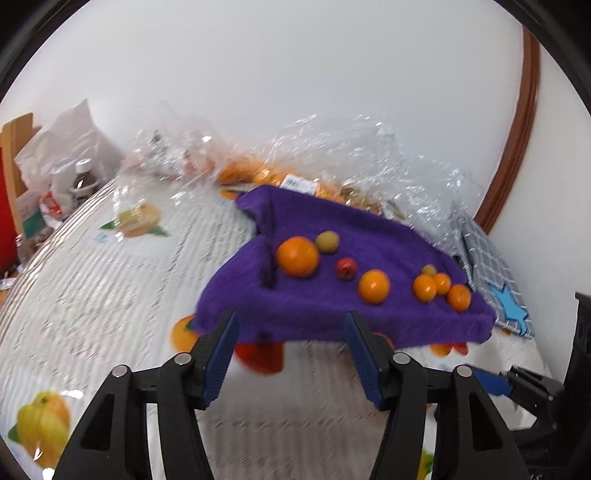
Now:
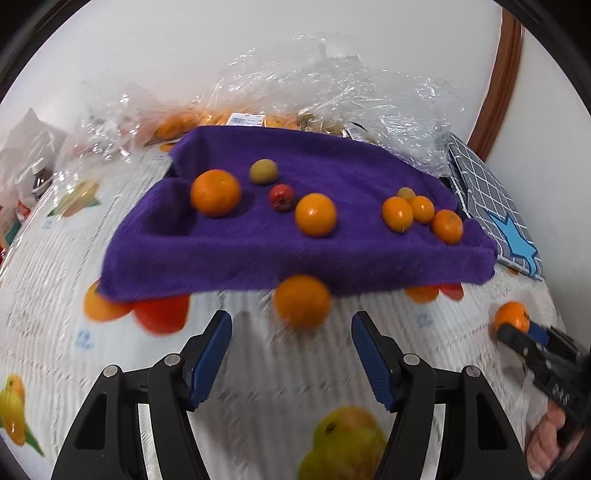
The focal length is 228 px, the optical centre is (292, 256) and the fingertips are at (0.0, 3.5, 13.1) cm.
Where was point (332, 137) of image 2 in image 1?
[373, 215]
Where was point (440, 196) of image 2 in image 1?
[453, 272]
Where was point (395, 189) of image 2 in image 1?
[420, 265]
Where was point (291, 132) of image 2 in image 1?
[343, 207]
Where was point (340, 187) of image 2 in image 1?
[379, 262]
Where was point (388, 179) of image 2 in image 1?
[413, 256]
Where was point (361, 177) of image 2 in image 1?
[395, 254]
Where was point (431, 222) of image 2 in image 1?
[446, 294]
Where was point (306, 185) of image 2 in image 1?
[356, 258]
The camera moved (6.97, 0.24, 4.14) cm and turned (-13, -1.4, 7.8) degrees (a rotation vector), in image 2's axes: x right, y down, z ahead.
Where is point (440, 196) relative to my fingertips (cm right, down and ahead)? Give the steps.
Same point in image 1: (453, 272)
Lens distortion: too large to triangulate
Depth ≈ 25.2 cm
Right of the camera ≈ 19.9 cm
Down from the camera ≈ -8.1 cm
From the fingertips = (right, down, depth) − fingertips = (19.9, -8.1, 25.2) − (0.0, 3.5, 13.1) = (19.9, -11.6, 12.1) cm
Would the fingertips close on that exact spot? no
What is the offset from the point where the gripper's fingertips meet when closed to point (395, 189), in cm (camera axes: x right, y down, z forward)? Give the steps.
Same point in image 1: (420, 265)
Lens distortion: too large to triangulate
Depth ≈ 27.6 cm
Right of the camera ≈ 14.0 cm
Down from the camera ≈ -9.1 cm
From the fingertips = (right, down, depth) − fingertips = (14.0, -9.1, 27.6) − (0.0, 3.5, 13.1) = (14.0, -12.6, 14.5) cm
Would the fingertips close on that exact spot? no
